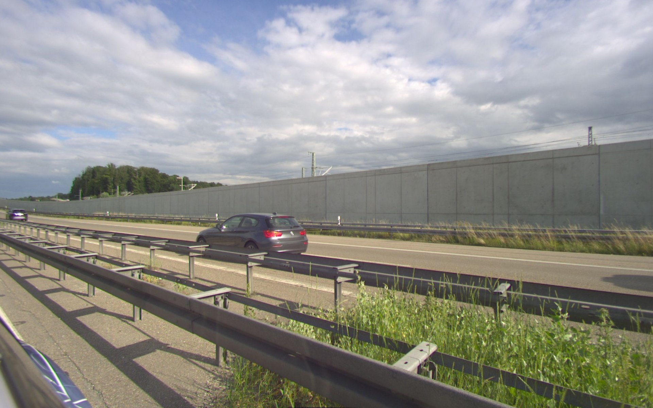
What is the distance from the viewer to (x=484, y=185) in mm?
22769

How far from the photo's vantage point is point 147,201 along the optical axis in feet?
182

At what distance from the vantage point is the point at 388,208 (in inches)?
1082

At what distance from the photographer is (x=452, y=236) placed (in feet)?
60.5

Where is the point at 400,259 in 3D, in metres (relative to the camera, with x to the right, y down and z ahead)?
(2.56, 1.79, 10.98)

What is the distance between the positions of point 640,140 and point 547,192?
15.8 ft

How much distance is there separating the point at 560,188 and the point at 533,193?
1.40 metres

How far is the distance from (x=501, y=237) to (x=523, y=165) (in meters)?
7.08

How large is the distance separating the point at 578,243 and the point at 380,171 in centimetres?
1539

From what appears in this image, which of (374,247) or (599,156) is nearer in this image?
(374,247)

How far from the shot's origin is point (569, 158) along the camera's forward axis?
19.8 meters

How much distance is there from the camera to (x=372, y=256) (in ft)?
26.2

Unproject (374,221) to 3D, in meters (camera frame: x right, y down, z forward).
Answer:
(4.45, 1.52, 28.41)

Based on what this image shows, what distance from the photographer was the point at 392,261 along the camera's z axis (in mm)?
10401

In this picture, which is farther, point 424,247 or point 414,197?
point 414,197

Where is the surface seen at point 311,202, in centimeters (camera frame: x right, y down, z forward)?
(-95, -8, 3318)

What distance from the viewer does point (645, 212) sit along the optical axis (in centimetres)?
1763

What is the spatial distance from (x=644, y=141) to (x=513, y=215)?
7.19 m

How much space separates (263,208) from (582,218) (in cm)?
2836

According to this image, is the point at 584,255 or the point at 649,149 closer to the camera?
the point at 584,255

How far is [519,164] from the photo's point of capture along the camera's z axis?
70.3 ft

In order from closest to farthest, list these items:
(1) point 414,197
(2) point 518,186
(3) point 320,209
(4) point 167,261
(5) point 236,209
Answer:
(4) point 167,261 < (2) point 518,186 < (1) point 414,197 < (3) point 320,209 < (5) point 236,209

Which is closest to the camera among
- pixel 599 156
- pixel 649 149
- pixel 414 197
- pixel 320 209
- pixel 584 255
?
pixel 584 255
